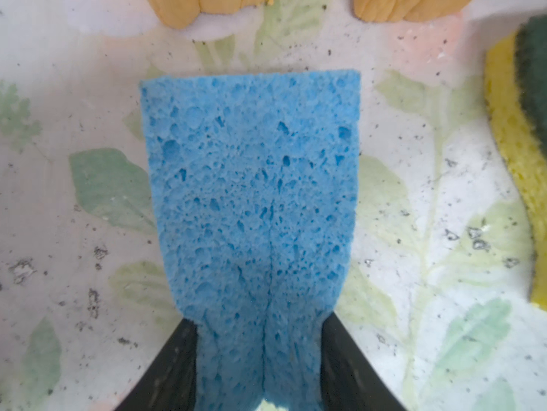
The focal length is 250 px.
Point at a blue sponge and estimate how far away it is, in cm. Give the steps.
Location: (251, 196)
Edge pixels: (160, 247), (352, 239)
Apparent size = sqrt((352 - 160)**2 + (247 - 239)**2) = 192 px
Physical size ~ 6.5 cm
Distance = focal length * physical size / apparent size = 250 * 6.5 / 192 = 8.5 cm
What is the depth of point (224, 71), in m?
0.117
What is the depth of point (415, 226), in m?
0.113
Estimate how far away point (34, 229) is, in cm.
11.7
